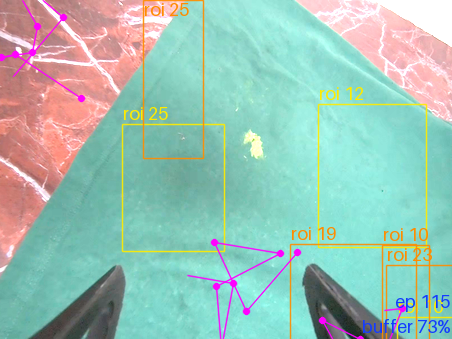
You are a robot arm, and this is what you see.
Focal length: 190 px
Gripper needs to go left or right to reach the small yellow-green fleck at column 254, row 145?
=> right
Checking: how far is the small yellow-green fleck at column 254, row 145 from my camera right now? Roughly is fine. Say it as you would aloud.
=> two hundred four millimetres
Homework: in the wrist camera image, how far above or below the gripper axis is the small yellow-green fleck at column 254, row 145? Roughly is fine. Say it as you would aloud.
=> seventeen millimetres up
